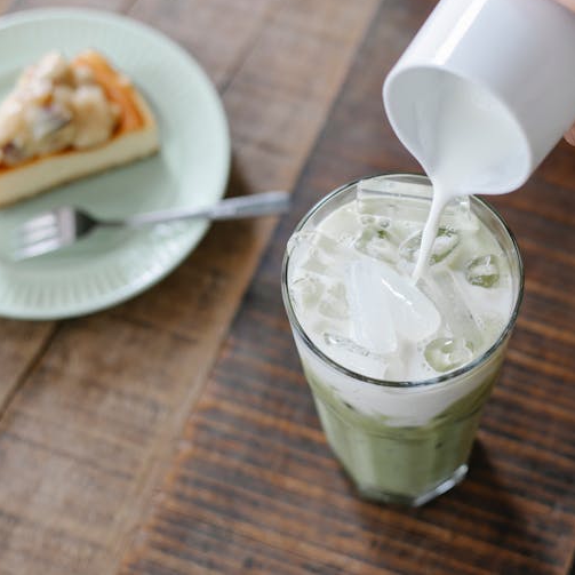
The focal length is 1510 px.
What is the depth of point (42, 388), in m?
0.654
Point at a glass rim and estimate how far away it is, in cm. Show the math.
Pixel: (384, 382)
Edge pixels: (281, 272), (512, 327)
Size in pixels = √((512 - 281)² + (327 - 272)²) = 237 px
Real size ≈ 8.4 cm
Depth = focal length × real size / size in pixels = 1510 × 8.4 / 237 = 53.5 cm
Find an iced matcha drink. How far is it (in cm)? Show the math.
Pixel: (401, 330)
Edge pixels: (394, 175), (410, 504)
Size in pixels = √((410 - 394)² + (504 - 175)²) = 329 px
Real size ≈ 12.3 cm
Depth = focal length × real size / size in pixels = 1510 × 12.3 / 329 = 56.5 cm
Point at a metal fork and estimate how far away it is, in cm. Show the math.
Pixel: (85, 222)
Edge pixels: (14, 238), (288, 197)
Size in pixels = √((288 - 14)² + (238 - 197)²) = 277 px
Real size ≈ 12.6 cm
Depth = focal length × real size / size in pixels = 1510 × 12.6 / 277 = 68.7 cm
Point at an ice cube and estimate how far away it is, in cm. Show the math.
Pixel: (409, 201)
Edge pixels: (357, 190), (476, 218)
Size in pixels = √((476 - 357)² + (218 - 190)²) = 122 px
Real size ≈ 4.7 cm
Depth = focal length × real size / size in pixels = 1510 × 4.7 / 122 = 58.2 cm
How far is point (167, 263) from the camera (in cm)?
66.7
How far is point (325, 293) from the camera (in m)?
0.556
